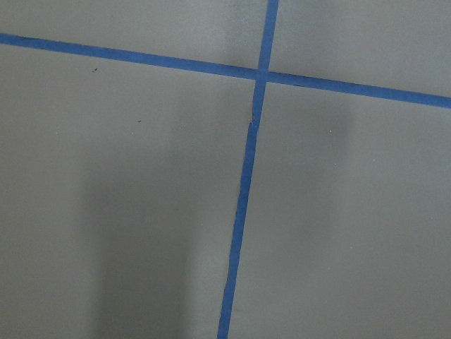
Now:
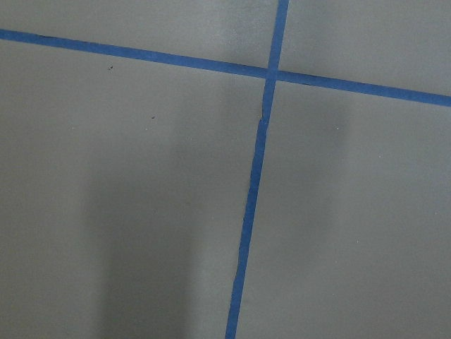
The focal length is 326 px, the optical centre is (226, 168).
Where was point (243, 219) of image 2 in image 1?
[233, 225]
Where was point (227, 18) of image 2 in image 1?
[215, 16]
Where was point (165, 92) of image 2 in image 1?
[151, 95]
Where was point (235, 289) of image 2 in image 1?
[225, 296]
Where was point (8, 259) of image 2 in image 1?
out of view
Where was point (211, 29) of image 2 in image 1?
[198, 28]
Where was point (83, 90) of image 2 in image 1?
[66, 94]
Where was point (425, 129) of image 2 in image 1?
[420, 131]
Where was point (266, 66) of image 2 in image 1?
[256, 67]
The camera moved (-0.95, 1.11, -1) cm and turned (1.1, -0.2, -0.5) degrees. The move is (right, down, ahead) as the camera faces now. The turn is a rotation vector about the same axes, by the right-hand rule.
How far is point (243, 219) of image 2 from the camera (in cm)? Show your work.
Match in image 1: (233, 225)
Lens distortion: small
With the camera's turn undone = (233, 225) rotated by (-1.1, 0.2, 0.5) degrees = (234, 232)
Disparity in y = 232 - 219 = 13 px
Pixels from centre = 232 - 168 = 64 px
Depth = (focal length * move down - pixels from centre * move ahead) / disparity = (326 * 1.11 - 64 * (-1)) / 13 = (361.86 - (-64)) / 13 = 425.86 / 13 = 32.8 cm
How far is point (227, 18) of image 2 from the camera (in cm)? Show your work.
Match in image 1: (215, 16)
Lens distortion: small
With the camera's turn undone = (215, 16) rotated by (-1.1, 0.2, 0.5) degrees = (218, 23)
Disparity in x = 218 - 227 = -9 px, too small to triangulate
Estimated depth ≈ 32.6 cm
